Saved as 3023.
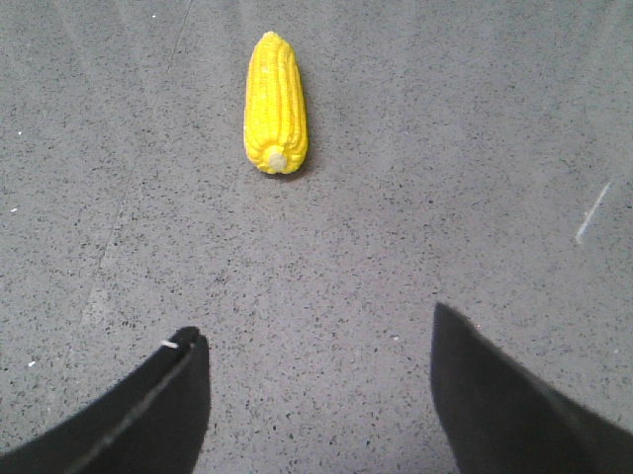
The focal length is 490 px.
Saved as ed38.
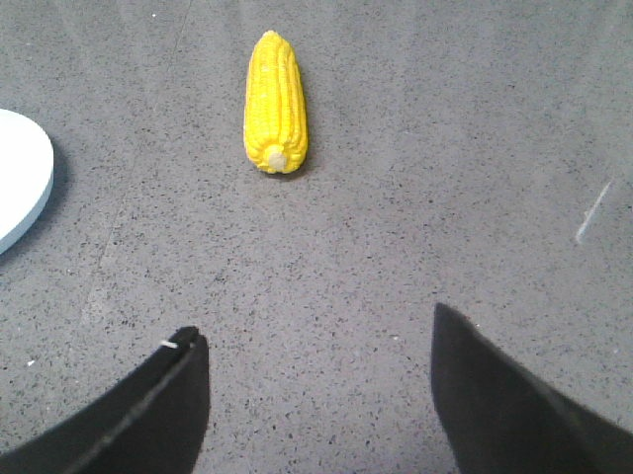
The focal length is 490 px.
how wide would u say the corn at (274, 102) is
Approximately 5.0cm.
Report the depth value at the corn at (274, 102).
Approximately 37.9cm.
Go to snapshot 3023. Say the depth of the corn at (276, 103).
Approximately 37.8cm.
